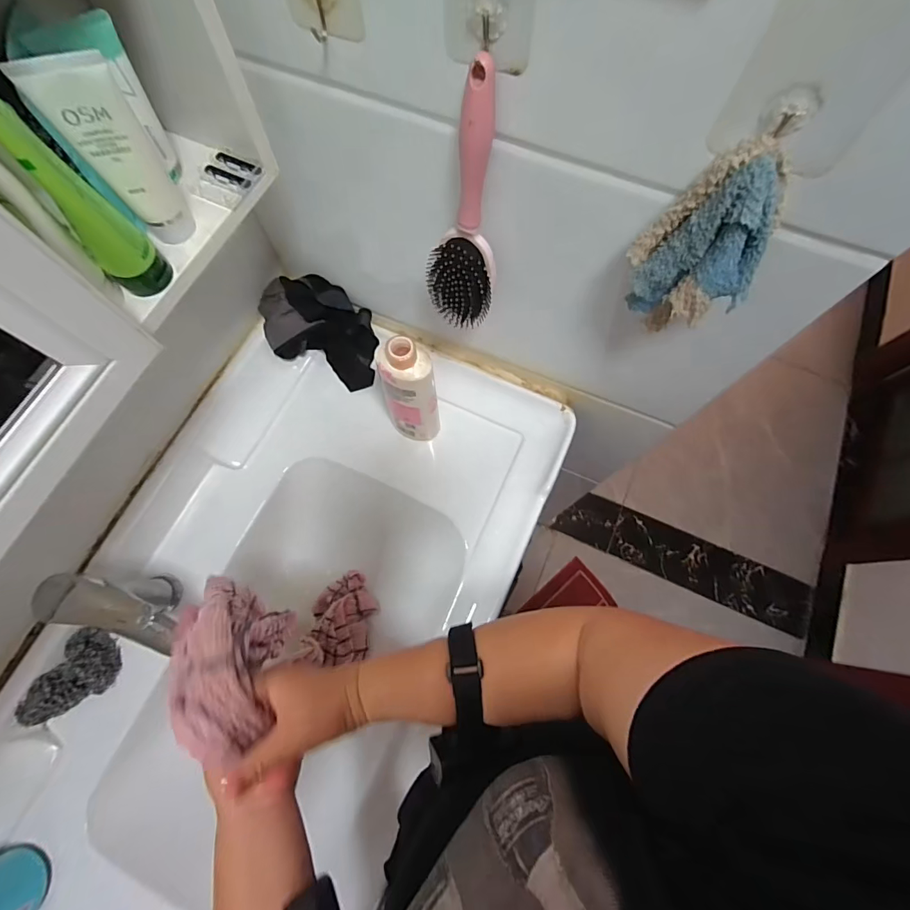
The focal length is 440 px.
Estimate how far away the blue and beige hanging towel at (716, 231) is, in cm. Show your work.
Opposite edges: (783, 154), (629, 308)
Physical size ≈ 16.0 cm
Size in the image = √((783 - 629)² + (308 - 154)²) = 218 px
Distance = focal length × physical size / size in the image = 440 × 16.0 / 218 = 32.3 cm
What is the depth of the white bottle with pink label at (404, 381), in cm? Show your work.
Opposite edges: (397, 335), (420, 441)
Physical size ≈ 13.4 cm
Size in the image = √((420 - 397)² + (441 - 335)²) = 108 px
Distance = focal length × physical size / size in the image = 440 × 13.4 / 108 = 54.6 cm
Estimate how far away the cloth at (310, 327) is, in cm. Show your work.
Opposite edges: (260, 297), (375, 352)
Physical size ≈ 17.9 cm
Size in the image = √((375 - 260)² + (352 - 297)²) = 127 px
Distance = focal length × physical size / size in the image = 440 × 17.9 / 127 = 62.0 cm
